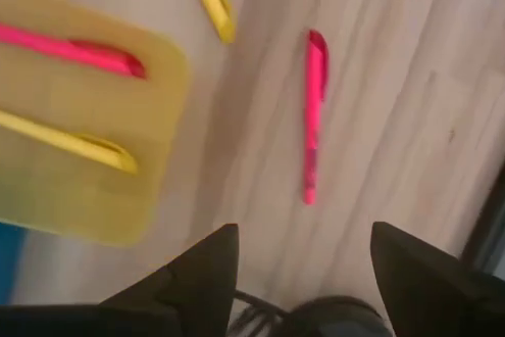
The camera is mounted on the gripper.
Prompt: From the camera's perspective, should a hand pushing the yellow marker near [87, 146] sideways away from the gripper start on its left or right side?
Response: right

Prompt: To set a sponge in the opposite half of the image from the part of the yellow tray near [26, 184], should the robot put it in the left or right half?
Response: right

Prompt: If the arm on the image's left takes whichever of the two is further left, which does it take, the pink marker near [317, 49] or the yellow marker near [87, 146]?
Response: the yellow marker

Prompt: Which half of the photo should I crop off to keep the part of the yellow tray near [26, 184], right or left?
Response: right

